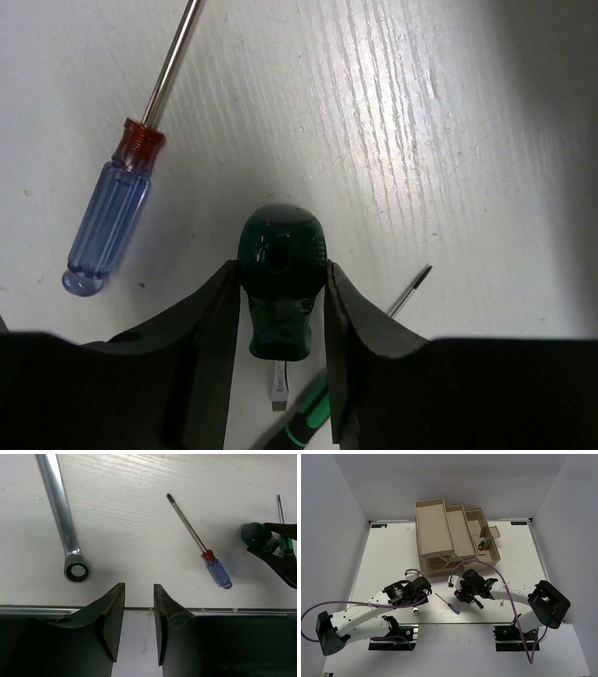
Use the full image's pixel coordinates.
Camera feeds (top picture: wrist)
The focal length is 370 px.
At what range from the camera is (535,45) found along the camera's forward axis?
140 mm

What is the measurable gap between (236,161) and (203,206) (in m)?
0.024

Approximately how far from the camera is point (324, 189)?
15.2 cm

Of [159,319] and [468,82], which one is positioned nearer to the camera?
[159,319]

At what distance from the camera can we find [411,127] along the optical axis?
147mm

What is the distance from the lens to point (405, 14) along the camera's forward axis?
0.137m

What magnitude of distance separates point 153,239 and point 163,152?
37 mm

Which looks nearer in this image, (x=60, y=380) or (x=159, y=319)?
(x=60, y=380)

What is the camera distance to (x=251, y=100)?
0.144m

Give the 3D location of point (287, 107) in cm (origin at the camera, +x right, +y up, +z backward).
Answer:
(-0.5, 4.9, -14.5)

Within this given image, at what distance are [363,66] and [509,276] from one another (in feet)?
0.362

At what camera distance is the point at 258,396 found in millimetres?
175

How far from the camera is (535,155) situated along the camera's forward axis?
5.88 inches

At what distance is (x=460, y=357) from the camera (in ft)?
0.109

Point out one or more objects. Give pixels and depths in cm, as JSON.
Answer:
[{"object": "red-and-blue screwdriver", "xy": [108, 225], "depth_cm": 14.2}, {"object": "green-handled screwdriver", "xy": [280, 239], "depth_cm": 13.0}]

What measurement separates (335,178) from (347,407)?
0.095m

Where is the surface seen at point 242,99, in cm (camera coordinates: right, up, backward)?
(-2.2, 5.2, -14.4)

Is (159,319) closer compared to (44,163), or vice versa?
(159,319)
